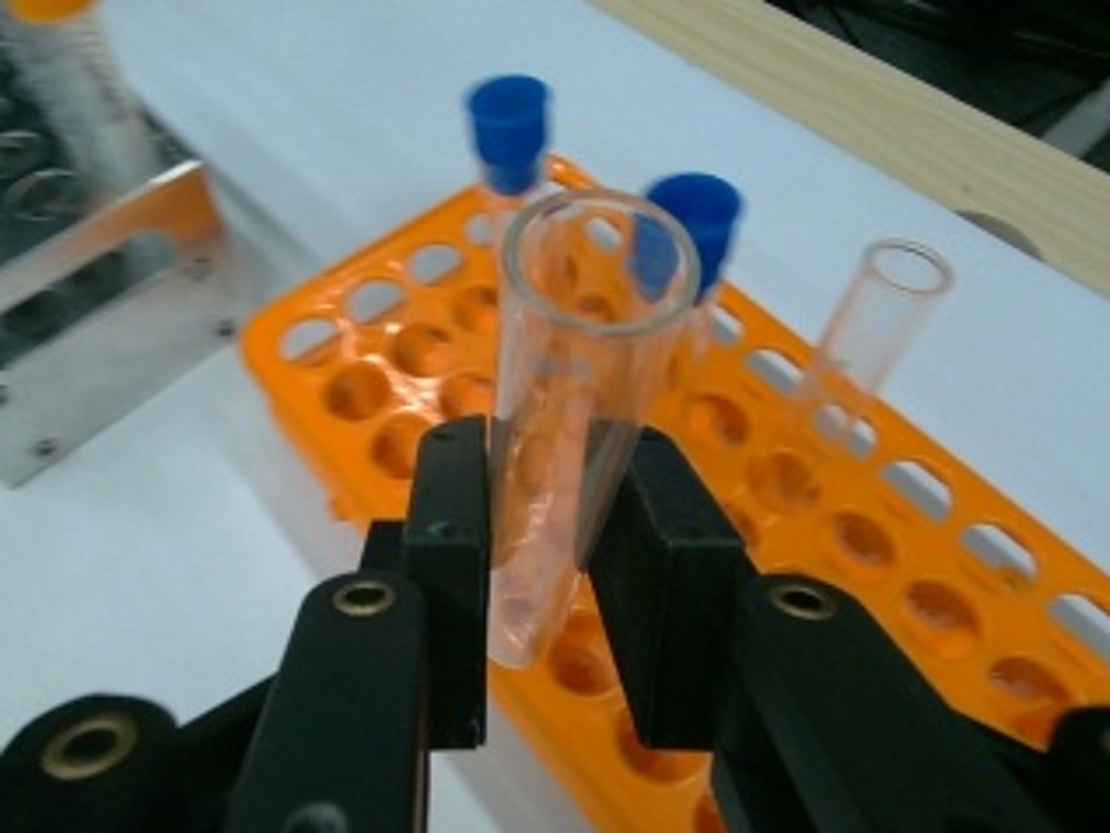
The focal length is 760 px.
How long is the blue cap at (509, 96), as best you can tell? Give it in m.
about 0.022 m

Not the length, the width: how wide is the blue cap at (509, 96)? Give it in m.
about 0.014 m

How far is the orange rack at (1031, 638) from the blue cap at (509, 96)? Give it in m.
about 0.163 m

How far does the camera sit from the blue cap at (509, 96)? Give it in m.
about 0.146 m

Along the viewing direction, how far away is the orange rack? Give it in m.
about 0.168 m

